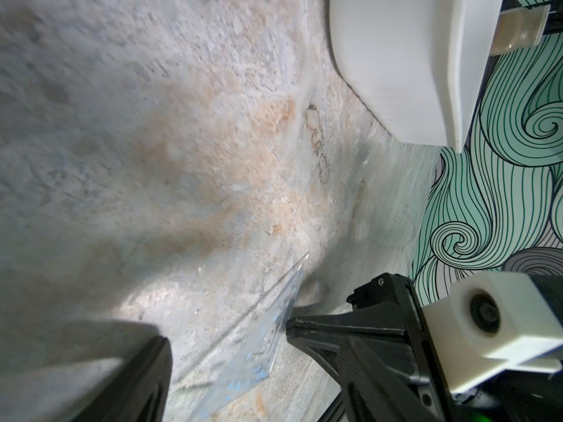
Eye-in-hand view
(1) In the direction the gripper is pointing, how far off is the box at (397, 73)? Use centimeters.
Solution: To be level with the box at (397, 73), the gripper must still advance 8.6 cm.
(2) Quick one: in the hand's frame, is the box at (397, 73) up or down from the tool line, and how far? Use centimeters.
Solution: The gripper's vertical error to the box at (397, 73), expressed in its own frame, is 9.5 cm up.
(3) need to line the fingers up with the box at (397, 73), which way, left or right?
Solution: Compared with the jaws, the box at (397, 73) is off to the right.
